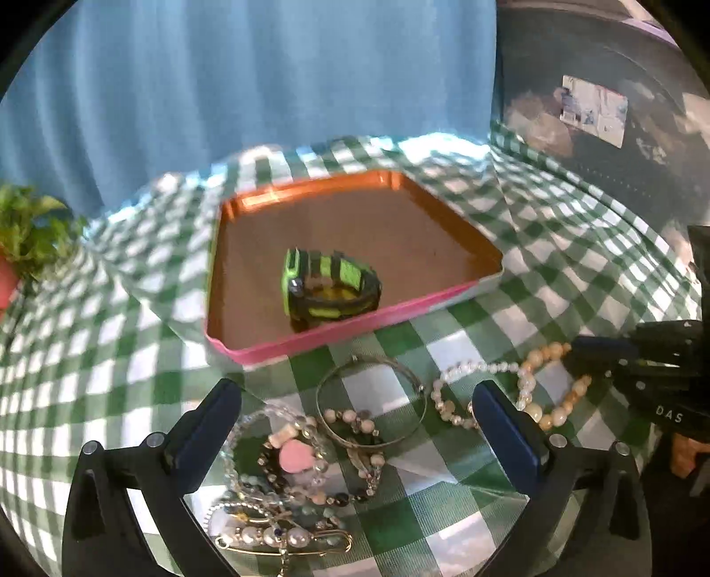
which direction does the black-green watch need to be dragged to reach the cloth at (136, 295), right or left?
left
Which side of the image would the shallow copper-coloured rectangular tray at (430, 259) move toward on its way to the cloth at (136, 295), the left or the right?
left
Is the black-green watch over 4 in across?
no
